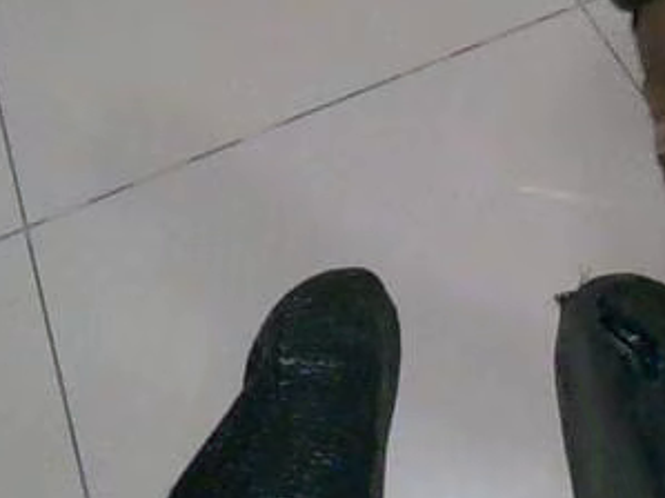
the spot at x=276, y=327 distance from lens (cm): 8.4
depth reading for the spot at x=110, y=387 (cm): 83.3
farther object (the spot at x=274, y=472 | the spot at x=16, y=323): spot at x=16, y=323
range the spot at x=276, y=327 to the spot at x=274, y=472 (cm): 2.1
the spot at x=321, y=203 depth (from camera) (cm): 87.0
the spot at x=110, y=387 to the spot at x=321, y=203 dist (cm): 25.8
